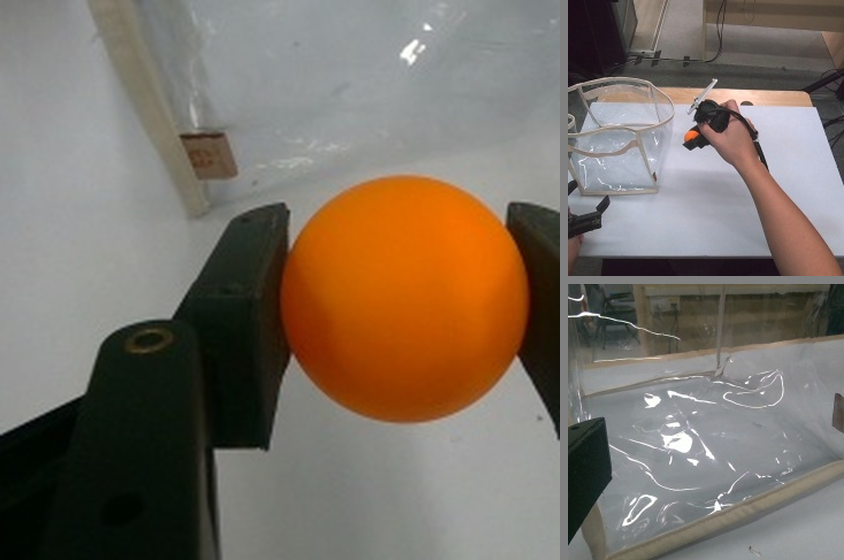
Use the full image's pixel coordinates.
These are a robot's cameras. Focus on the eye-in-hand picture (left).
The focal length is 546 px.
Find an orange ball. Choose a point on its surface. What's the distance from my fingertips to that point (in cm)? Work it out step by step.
Where the fingertips would meet: pixel (401, 291), depth ≈ 11.2 cm
Orange ball: pixel (403, 311), depth ≈ 8.3 cm
Forward = object depth - fingertip depth = 8.3 - 11.2 = -2.9 cm
Right of the fingertips ≈ -0.2 cm
Down from the fingertips ≈ 0.1 cm
Total distance = √(forward² + right² + down²) = √((-2.9)² + (-0.2)² + 0.1²) = 2.9 cm
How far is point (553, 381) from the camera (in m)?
0.086
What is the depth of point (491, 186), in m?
0.255
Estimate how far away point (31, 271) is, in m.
0.263
